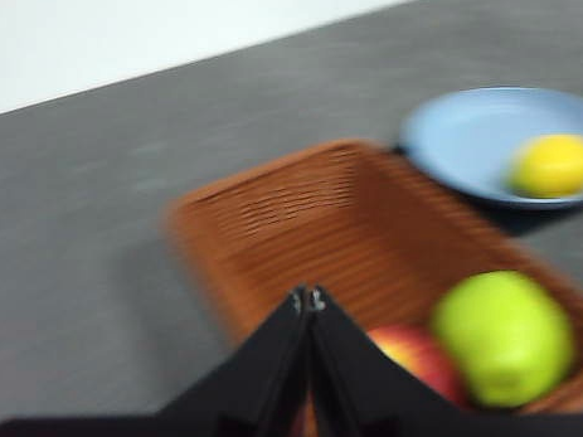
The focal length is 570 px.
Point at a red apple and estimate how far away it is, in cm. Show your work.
Position in the image: (408, 345)
Opposite edges: (384, 327), (463, 384)
Apparent size = sqrt((463 - 384)**2 + (384 - 327)**2) = 97 px
Real size ~ 5.2 cm
Distance = focal length * real size / apparent size = 570 * 5.2 / 97 = 30.6 cm
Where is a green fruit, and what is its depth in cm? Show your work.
Position in the image: (506, 334)
Opposite edges: (470, 277), (543, 393)
Apparent size = sqrt((543 - 470)**2 + (393 - 277)**2) = 137 px
Real size ~ 7.5 cm
Distance = focal length * real size / apparent size = 570 * 7.5 / 137 = 31.2 cm
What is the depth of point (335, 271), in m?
0.454
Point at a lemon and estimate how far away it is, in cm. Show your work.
Position in the image: (557, 164)
Opposite edges: (559, 135), (559, 197)
Apparent size = 197 - 135 = 62 px
Real size ~ 5.5 cm
Distance = focal length * real size / apparent size = 570 * 5.5 / 62 = 50.6 cm
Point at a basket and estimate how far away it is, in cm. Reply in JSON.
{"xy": [339, 214], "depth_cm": 51.0}
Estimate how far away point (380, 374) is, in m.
0.089
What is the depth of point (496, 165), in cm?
55.5
